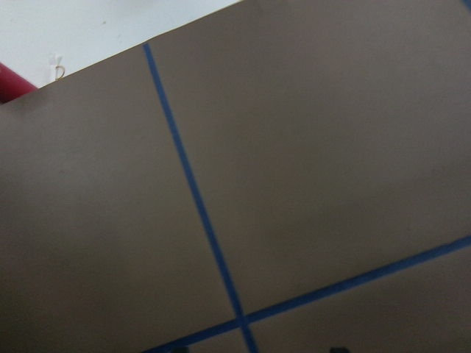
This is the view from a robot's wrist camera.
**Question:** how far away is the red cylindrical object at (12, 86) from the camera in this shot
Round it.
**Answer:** Around 52 centimeters

